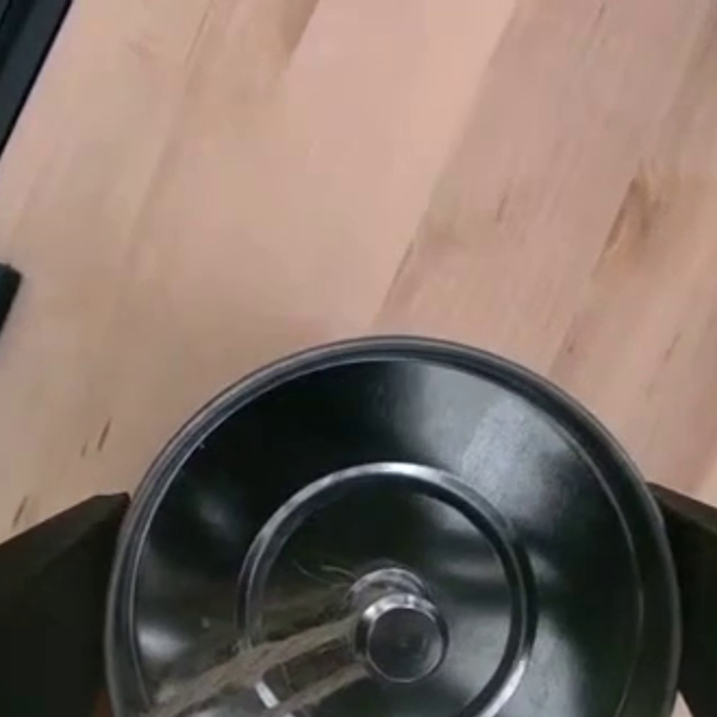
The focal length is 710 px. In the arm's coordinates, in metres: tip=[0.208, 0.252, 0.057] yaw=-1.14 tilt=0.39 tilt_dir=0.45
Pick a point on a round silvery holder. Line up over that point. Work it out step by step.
Round silvery holder: at (390, 568)
Where the gripper would land: (382, 516)
Offset right in the picture ≈ 0.000 m
Offset up in the picture ≈ -0.004 m
Picture right, in the arm's axes = (cos(yaw), sin(yaw)) = (cos(-1.14), sin(-1.14)) = (0.418, -0.909)
Picture up, in the arm's axes = (-sin(yaw), cos(yaw)) = (0.909, 0.418)
Move = offset right × picture right + offset up × picture up = 0.000 × (0.418, -0.909) + (-0.004) × (0.909, 0.418) = (-0.004, -0.002) m
New position = tip + move = (0.208, 0.252) + (-0.004, -0.002) = (0.204, 0.250) m
Distance to move = √((-0.004)² + (-0.002)²) = 0.004 m
Lined up already (within 0.02 m)? 0.004 < 0.02, so yes
